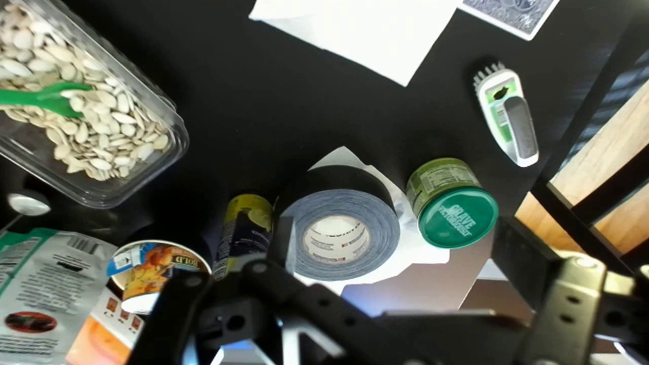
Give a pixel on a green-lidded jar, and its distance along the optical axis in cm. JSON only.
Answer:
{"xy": [456, 218], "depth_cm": 39.9}

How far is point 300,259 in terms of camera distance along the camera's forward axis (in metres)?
0.464

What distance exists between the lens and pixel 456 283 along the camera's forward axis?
577 millimetres

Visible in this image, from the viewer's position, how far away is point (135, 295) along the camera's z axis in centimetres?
39.6

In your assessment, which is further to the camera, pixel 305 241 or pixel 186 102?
pixel 305 241

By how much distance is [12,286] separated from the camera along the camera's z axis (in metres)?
0.392

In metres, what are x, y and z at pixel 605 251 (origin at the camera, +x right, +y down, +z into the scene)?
(0.504, 0.119, 0.673)

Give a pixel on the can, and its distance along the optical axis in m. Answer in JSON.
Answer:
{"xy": [249, 218], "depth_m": 0.414}

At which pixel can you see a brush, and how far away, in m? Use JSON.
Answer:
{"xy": [509, 116], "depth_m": 0.328}

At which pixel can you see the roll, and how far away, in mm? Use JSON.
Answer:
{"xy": [384, 233], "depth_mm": 441}

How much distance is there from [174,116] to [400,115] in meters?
0.224

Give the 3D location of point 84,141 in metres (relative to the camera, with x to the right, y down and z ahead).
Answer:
(-0.220, -0.040, 0.339)

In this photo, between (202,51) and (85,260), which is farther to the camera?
(85,260)

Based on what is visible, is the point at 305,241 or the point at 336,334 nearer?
the point at 336,334

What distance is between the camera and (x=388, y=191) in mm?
440

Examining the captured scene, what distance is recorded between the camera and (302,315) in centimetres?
8.7

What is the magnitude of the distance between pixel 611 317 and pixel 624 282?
0.44 inches

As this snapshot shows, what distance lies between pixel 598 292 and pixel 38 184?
0.526m

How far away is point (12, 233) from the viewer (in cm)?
46.8

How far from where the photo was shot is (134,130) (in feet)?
1.099

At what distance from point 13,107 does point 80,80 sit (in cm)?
6.4
